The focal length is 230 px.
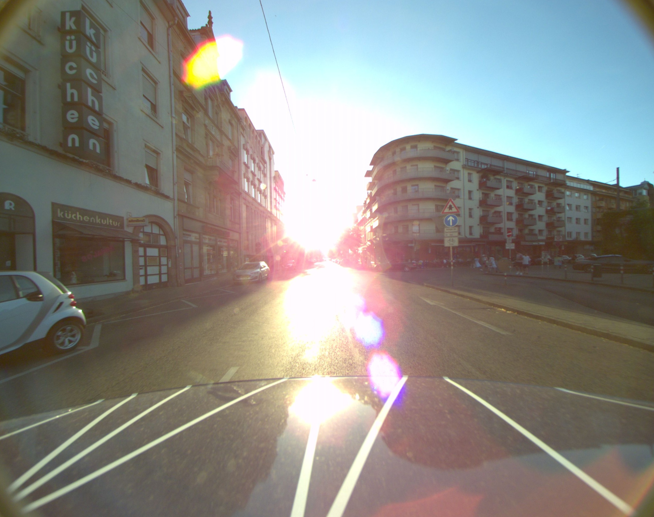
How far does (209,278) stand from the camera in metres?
17.8

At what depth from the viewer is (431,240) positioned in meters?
32.3

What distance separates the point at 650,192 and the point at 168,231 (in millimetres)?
120218

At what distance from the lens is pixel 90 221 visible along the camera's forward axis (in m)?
8.99

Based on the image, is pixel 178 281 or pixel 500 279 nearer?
pixel 178 281

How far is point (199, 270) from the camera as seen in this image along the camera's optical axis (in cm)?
1660

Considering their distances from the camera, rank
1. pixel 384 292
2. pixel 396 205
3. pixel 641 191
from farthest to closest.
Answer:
pixel 641 191 → pixel 396 205 → pixel 384 292

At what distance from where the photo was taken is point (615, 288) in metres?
10.7

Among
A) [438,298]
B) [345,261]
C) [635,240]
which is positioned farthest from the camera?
[345,261]

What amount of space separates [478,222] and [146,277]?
42338mm

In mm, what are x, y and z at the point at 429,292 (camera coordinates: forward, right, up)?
(11004, 4926, -1605)

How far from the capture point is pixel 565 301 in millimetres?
8011

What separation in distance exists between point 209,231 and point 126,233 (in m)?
7.16

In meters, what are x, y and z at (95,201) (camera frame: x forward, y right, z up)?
(9.24, -9.21, 2.28)

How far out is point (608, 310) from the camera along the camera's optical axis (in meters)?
6.73

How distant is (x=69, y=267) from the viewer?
33.9 feet

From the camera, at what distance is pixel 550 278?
14900 mm

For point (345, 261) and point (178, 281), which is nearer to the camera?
point (178, 281)

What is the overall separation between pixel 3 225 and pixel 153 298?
16.2 ft

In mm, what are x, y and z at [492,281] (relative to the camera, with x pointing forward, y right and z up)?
(14887, 10708, -1490)

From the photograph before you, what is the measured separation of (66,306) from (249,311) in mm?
4082

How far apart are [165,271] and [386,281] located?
44.8 feet

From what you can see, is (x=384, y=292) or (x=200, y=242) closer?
(x=384, y=292)
